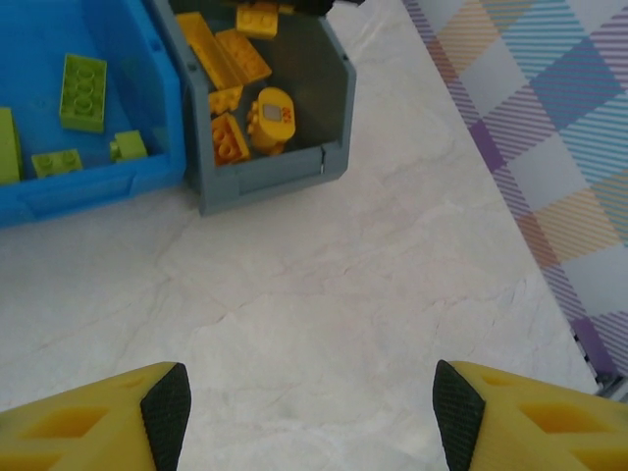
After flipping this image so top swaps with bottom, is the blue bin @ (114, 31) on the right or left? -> Left.
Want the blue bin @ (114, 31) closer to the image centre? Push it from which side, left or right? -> Left.
